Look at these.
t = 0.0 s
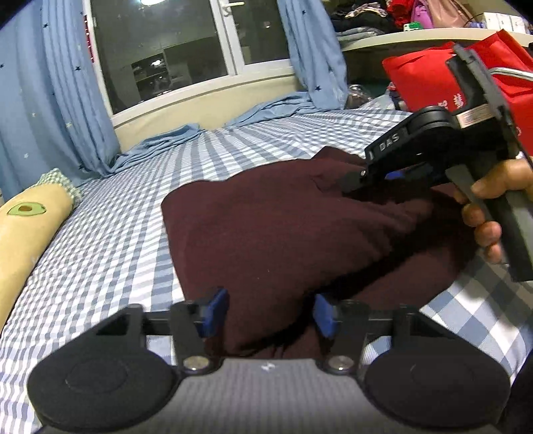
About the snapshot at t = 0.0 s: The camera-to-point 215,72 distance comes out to 50.9 inches.
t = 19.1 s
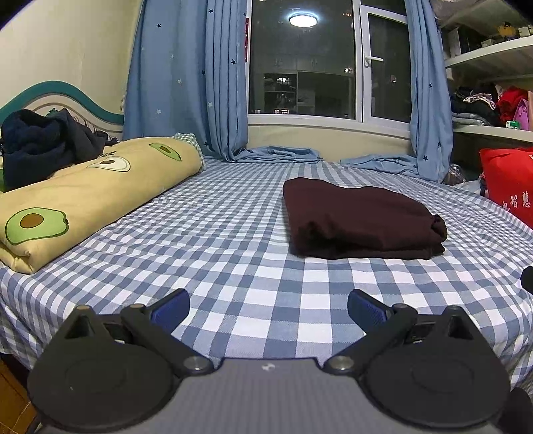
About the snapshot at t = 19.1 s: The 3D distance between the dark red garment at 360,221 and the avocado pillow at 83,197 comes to 20.9 inches.
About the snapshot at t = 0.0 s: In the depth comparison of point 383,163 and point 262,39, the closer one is point 383,163.
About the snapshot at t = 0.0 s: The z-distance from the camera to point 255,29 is 46.9 inches.
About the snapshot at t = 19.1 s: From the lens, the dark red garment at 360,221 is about 14.7 inches away.
